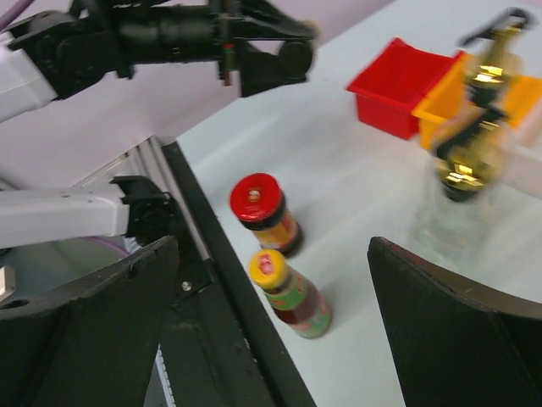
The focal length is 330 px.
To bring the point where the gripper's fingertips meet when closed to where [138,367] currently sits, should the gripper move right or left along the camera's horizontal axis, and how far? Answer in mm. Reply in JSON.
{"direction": "left", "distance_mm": 44}

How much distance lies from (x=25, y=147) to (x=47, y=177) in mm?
81

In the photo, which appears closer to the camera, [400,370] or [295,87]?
[400,370]

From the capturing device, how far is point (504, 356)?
61 millimetres

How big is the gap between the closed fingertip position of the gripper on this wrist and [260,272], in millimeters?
135

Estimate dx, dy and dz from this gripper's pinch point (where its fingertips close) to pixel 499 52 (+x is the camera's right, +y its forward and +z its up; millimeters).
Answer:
(151, 70, 119)

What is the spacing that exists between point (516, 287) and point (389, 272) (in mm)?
352

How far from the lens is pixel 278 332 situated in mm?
435

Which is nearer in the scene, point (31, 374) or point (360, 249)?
point (31, 374)

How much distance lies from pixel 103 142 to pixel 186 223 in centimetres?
30.6

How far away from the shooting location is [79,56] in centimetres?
30.4

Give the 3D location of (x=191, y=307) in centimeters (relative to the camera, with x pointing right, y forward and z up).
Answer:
(-12.2, 48.3, -14.9)

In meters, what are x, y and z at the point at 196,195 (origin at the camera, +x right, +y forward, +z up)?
(-0.147, 0.618, 0.019)

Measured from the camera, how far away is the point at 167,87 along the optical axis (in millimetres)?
690

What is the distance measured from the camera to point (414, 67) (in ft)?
1.920

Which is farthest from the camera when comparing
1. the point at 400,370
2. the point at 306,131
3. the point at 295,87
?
the point at 295,87

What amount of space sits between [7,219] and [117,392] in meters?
0.352

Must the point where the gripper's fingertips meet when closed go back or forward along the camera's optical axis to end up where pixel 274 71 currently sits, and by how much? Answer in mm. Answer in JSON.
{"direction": "forward", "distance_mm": 214}

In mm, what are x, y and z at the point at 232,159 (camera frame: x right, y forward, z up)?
(-81, 635, 88)

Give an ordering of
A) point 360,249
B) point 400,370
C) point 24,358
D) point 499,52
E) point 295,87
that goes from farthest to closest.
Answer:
point 295,87 > point 360,249 > point 499,52 > point 400,370 > point 24,358

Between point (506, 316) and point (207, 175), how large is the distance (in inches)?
23.62

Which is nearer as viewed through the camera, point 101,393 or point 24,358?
point 24,358

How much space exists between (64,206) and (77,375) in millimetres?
367

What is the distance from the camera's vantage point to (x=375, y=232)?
46.6cm

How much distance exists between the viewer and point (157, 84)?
2.225 feet

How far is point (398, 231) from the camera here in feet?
1.498

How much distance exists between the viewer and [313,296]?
348 mm
